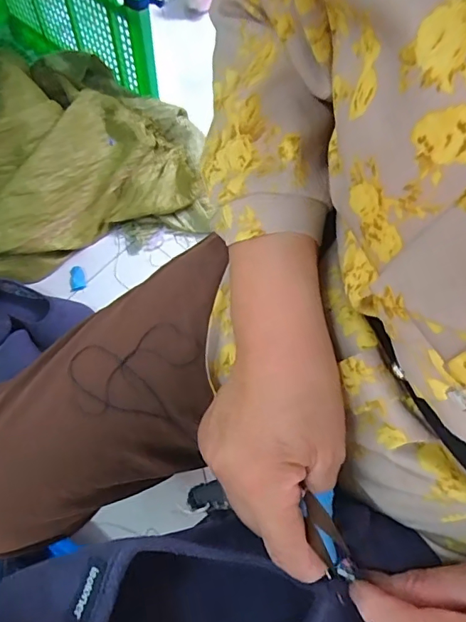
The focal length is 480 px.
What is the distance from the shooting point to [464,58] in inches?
6.56

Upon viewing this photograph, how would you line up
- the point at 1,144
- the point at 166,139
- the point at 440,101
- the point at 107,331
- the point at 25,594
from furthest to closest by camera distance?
1. the point at 166,139
2. the point at 1,144
3. the point at 107,331
4. the point at 25,594
5. the point at 440,101

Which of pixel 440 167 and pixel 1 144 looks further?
pixel 1 144

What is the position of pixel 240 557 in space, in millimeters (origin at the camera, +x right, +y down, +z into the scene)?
(4, 134, 253)

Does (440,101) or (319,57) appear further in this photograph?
(319,57)

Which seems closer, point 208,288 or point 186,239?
point 208,288

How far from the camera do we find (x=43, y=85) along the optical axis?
3.283 feet

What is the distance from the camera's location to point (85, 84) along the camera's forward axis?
3.188ft

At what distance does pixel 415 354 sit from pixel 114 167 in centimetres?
86.4

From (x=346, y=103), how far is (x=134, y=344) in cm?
20.1

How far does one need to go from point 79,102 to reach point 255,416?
0.894 metres

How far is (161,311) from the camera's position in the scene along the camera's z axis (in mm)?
349

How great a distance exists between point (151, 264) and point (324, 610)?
31.18 inches

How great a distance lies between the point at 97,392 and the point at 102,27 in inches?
36.87

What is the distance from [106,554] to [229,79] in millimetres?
275

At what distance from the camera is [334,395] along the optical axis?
0.240 meters

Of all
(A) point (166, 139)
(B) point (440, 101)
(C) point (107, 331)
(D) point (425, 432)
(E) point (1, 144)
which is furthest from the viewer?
(A) point (166, 139)

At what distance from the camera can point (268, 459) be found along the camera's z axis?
226 millimetres

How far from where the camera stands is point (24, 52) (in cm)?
119.0

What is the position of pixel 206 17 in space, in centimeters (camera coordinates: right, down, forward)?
(-7.3, -76.3, 128.2)

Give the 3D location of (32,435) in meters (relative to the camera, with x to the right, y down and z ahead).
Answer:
(-0.131, 0.082, 0.298)

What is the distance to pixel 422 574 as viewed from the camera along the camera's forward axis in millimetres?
249

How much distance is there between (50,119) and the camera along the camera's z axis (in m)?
0.896
